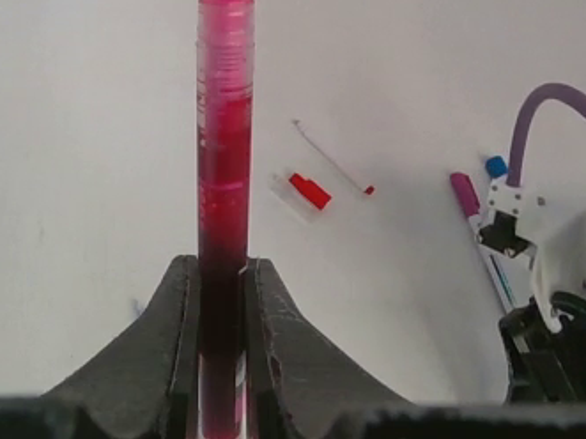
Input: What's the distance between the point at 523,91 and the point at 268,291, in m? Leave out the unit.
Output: 0.649
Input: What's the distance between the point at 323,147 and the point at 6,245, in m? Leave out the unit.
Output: 0.259
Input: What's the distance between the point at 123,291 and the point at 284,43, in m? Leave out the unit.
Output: 0.286
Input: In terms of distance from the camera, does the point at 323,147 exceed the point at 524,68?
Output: no
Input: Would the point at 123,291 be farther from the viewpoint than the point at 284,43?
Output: no
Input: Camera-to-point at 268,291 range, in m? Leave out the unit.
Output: 0.121
